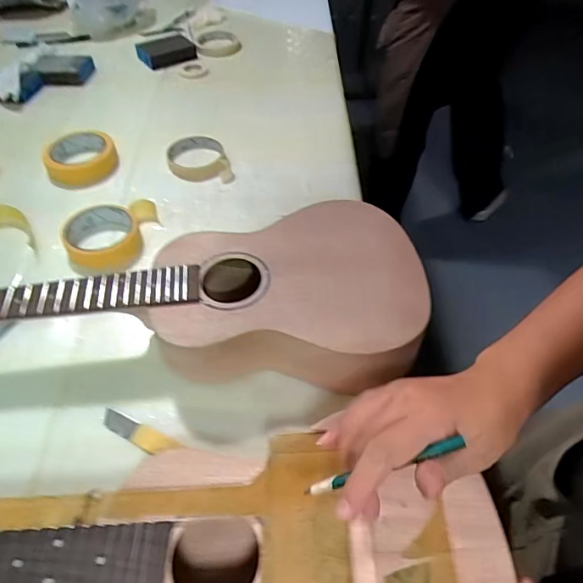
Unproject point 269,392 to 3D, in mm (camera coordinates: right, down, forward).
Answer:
(-21, 99, 469)

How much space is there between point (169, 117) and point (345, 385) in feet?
2.094

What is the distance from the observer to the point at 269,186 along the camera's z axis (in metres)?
0.683

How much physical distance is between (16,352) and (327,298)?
0.342 m

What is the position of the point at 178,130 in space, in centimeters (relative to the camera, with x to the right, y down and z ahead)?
(-20.2, -28.9, 86.1)

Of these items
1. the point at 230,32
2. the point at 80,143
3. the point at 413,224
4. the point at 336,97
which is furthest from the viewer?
the point at 413,224

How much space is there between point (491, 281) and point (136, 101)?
1217mm

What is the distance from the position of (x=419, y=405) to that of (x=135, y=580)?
8.31 inches

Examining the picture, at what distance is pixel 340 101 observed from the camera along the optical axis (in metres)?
0.818

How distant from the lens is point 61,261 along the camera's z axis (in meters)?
0.584

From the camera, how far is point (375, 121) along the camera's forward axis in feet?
3.896

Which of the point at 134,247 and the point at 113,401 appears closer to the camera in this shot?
the point at 113,401

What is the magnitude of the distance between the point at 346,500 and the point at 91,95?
856mm

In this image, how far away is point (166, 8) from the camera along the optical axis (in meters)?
1.062

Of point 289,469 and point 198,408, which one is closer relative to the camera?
point 289,469

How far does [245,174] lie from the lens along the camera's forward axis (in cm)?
68.4

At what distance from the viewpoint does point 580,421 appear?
412 mm

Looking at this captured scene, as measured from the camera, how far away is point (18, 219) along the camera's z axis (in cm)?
61.5

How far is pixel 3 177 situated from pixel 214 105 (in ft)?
1.198

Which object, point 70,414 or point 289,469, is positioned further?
point 70,414

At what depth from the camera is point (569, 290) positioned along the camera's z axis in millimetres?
343

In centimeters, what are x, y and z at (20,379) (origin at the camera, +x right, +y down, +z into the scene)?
(-27.1, 8.8, 48.1)

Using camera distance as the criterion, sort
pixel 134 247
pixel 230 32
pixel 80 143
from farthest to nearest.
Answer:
pixel 230 32 → pixel 80 143 → pixel 134 247
